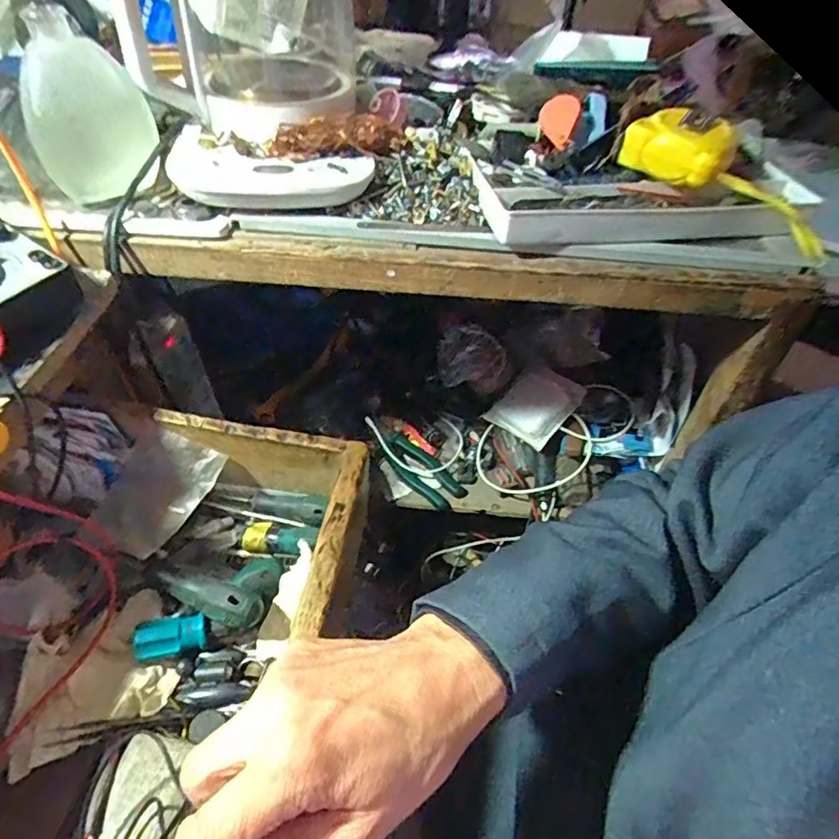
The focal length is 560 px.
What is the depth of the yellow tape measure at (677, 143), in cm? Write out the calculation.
Edge pixels: (626, 129), (732, 161)
Actual size across the line of sight ≈ 9.3 cm
Size in pixels = √((732 - 626)² + (161 - 129)²) = 111 px
Depth = focal length × actual size / size in pixels = 560 × 9.3 / 111 = 46.9 cm
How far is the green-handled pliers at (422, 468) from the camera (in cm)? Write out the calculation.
Edge pixels: (366, 423), (450, 503)
Actual size across the line of sight ≈ 16.3 cm
Size in pixels = √((450 - 366)² + (503 - 423)²) = 116 px
Depth = focal length × actual size / size in pixels = 560 × 16.3 / 116 = 78.7 cm
